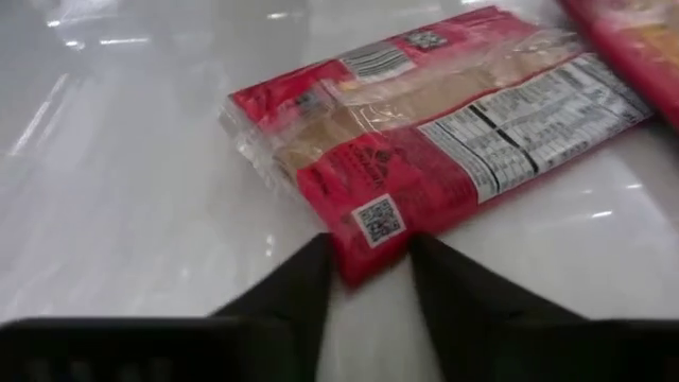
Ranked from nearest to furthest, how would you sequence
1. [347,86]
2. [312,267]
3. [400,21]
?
[312,267], [347,86], [400,21]

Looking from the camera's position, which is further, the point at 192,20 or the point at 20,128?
the point at 192,20

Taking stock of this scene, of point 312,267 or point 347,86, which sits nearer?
point 312,267

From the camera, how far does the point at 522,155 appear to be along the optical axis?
0.110 meters

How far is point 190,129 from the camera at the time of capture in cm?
13.4

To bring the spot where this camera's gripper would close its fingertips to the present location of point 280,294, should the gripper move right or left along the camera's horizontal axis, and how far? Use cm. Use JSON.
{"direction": "left", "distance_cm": 2.2}

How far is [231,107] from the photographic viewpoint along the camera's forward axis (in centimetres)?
13.4

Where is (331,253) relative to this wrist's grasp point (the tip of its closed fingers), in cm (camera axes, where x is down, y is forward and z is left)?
(-0.3, -1.3, 1.3)

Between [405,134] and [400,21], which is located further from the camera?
[400,21]

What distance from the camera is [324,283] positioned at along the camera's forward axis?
0.087 meters

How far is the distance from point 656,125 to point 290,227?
0.137 meters

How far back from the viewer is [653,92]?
0.406 feet

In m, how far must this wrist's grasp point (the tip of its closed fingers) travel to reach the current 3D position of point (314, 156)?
0.037

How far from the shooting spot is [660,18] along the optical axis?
0.468 ft

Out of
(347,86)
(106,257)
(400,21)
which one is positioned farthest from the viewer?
(400,21)

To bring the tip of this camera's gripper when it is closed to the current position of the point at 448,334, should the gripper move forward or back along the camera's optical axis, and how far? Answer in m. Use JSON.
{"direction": "back", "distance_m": 0.030}

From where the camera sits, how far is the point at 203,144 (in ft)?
0.424

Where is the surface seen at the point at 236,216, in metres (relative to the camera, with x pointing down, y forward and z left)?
(0.007, 0.110, 0.034)

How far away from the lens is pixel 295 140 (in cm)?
11.6

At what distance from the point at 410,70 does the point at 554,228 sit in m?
0.077

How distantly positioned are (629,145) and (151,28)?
22.4 cm

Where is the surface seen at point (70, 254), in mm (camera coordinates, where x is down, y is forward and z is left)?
(18, 105, 84)

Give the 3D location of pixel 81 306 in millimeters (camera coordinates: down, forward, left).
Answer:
(31, 95, 73)

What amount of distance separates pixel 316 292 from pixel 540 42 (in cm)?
14.4

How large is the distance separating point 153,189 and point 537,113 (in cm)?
13.7

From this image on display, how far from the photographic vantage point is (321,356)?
0.279ft

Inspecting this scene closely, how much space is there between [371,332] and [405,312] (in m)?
0.010
